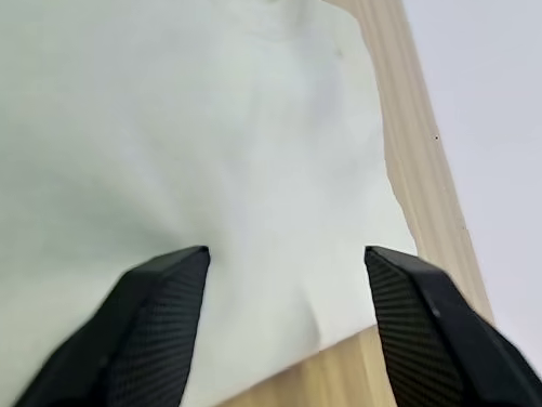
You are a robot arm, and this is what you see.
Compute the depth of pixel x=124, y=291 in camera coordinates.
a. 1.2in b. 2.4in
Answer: b.
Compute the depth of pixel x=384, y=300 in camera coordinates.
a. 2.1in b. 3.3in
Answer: b.
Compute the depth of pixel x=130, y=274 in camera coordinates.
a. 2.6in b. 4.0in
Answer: a.
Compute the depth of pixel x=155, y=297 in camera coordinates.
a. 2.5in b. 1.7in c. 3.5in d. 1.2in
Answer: a.
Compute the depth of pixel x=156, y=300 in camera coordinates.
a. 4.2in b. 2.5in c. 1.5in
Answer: b.
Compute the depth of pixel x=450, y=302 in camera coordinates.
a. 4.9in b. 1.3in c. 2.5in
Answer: c.
